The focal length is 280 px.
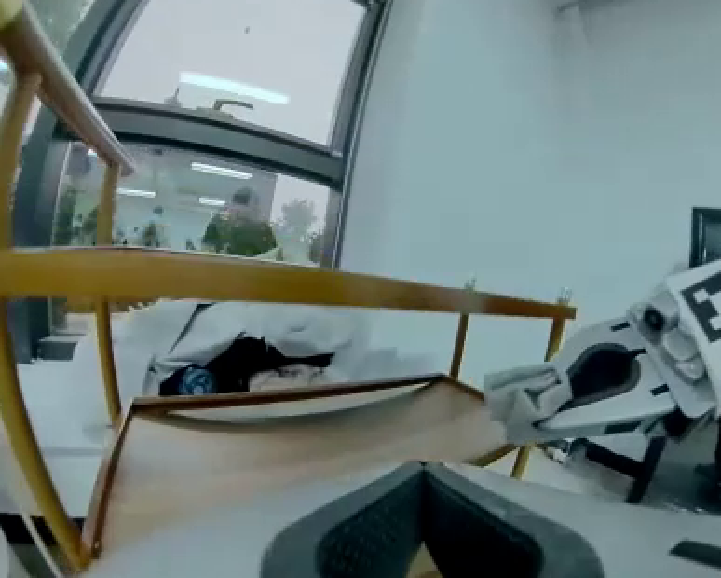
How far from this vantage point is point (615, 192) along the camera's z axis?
0.954 meters

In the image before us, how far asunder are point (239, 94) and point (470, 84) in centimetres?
75.4

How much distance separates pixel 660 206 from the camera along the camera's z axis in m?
0.777

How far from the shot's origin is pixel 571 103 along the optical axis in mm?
1133

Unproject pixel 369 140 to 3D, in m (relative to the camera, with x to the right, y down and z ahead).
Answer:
(0.018, -0.474, 0.870)

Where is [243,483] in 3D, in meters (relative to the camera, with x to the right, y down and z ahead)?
(-0.141, 0.211, 0.268)

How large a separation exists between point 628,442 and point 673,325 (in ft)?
4.339

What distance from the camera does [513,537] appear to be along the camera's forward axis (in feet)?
0.154

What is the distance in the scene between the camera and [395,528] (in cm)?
7.3

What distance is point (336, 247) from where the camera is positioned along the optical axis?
94.1 cm

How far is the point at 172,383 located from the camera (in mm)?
531

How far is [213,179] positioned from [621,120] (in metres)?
1.739

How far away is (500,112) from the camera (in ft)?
2.962

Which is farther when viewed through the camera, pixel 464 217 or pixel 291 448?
pixel 464 217

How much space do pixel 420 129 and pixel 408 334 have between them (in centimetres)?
59.7

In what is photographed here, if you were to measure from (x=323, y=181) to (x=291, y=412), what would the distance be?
2.471ft

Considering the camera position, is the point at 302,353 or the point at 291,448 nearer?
the point at 291,448

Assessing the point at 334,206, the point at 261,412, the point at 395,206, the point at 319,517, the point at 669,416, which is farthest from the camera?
the point at 334,206

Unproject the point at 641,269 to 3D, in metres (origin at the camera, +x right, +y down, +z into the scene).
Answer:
(1.162, -0.127, 0.837)

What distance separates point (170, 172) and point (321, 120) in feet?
1.676

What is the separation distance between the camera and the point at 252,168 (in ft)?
2.848

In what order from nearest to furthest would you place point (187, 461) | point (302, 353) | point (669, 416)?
point (669, 416) → point (187, 461) → point (302, 353)

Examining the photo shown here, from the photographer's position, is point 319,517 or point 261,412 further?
point 261,412
